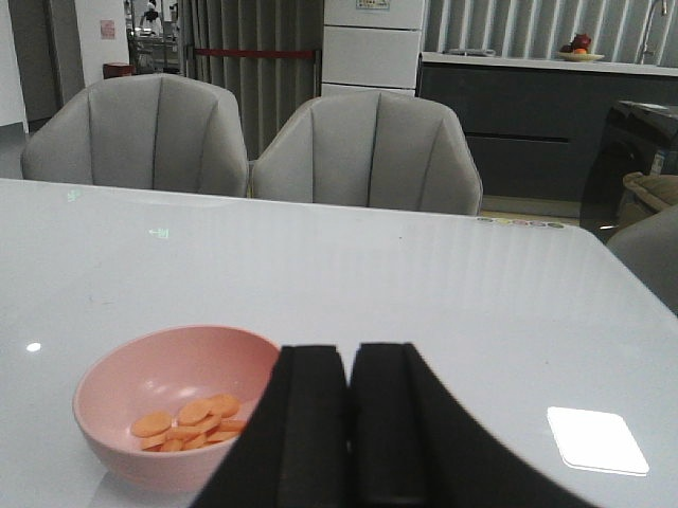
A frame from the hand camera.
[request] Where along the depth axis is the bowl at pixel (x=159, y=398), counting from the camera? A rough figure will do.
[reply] 40 cm
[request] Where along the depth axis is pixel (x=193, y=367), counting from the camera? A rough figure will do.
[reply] 41 cm
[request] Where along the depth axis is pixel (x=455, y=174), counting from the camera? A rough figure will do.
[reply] 101 cm
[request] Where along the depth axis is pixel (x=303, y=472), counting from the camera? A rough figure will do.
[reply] 8 cm
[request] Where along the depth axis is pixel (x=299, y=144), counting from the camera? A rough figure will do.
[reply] 110 cm
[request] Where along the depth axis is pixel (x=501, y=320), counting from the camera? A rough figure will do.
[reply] 55 cm
